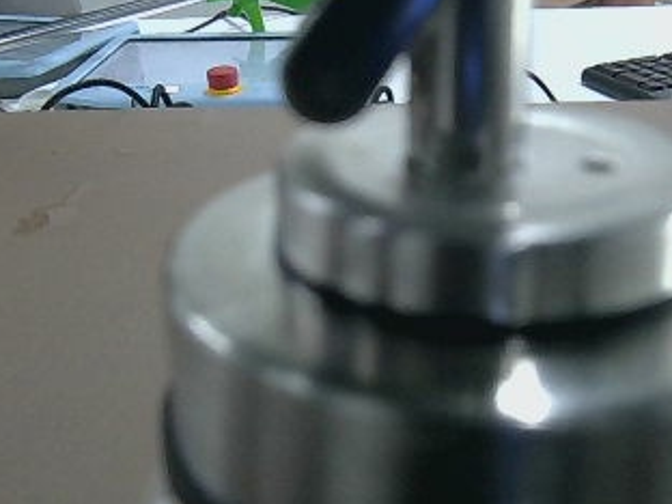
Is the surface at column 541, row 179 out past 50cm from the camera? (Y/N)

N

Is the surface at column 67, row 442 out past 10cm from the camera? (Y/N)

Y

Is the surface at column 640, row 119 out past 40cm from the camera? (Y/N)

Y

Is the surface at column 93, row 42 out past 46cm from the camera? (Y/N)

Y

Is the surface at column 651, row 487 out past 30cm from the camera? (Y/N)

N

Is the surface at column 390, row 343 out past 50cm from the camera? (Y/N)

N

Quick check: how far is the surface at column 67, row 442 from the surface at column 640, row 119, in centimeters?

40.7cm

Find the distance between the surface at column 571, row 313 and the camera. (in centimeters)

24.6cm

